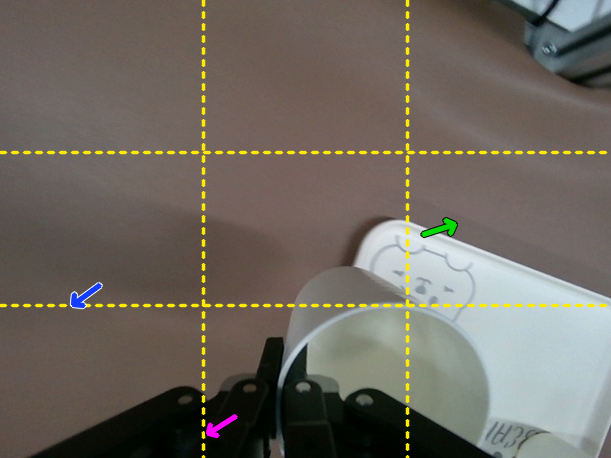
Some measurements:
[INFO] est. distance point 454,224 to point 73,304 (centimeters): 32
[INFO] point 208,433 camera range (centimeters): 9
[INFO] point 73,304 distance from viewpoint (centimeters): 28
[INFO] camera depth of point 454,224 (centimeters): 33
